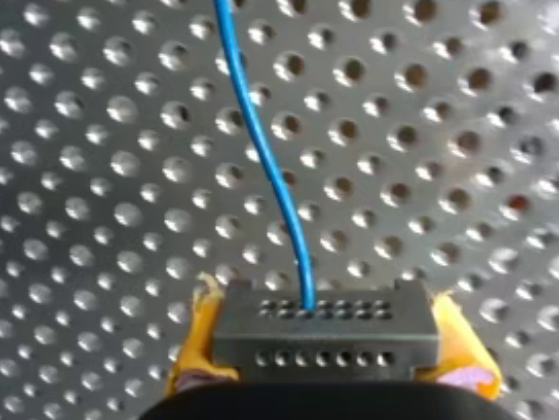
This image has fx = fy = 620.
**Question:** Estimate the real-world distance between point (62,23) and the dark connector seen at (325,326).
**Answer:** About 16.0 centimetres apart.

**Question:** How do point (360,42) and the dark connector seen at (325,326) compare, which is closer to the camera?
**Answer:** The dark connector seen at (325,326) is closer.

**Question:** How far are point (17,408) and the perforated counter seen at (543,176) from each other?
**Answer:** That's roughly 24.8 centimetres.

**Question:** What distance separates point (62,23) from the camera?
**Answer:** 22.0 centimetres.

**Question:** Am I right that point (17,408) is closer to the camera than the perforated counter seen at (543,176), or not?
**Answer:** nope

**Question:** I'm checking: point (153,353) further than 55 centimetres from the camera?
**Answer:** nope

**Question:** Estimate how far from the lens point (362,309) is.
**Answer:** That's 11.7 centimetres.

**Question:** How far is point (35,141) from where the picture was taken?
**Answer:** Its depth is about 23.8 centimetres.

